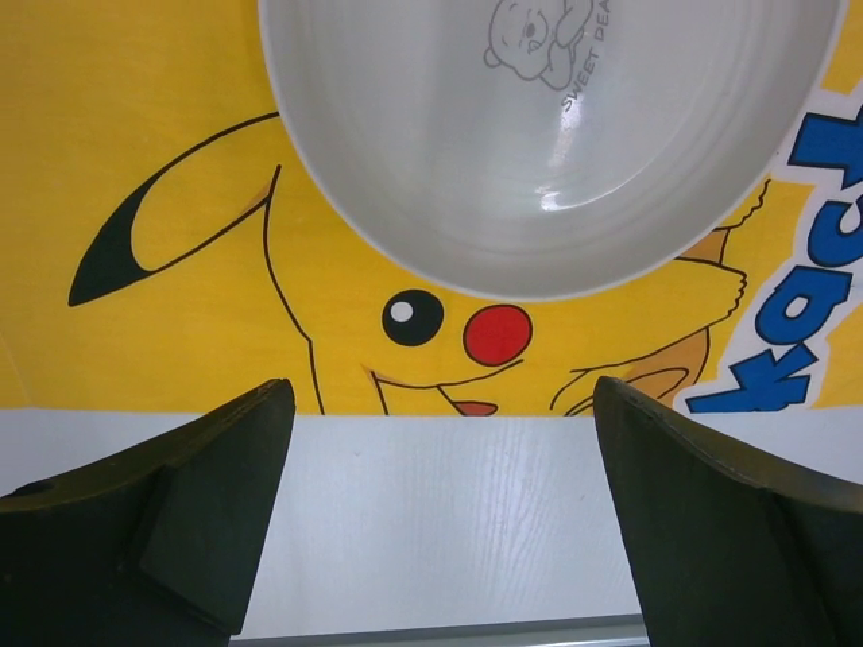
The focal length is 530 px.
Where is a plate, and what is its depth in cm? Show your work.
Location: (526, 148)
Opposite edges: (298, 150), (776, 150)
Apparent span = 776 - 298 = 478 px
True span ≈ 18.0 cm
Depth = focal length * true span / apparent span = 530 * 18.0 / 478 = 20.0 cm
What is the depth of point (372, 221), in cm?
20.1
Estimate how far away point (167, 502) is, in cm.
8.4
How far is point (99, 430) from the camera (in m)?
0.262
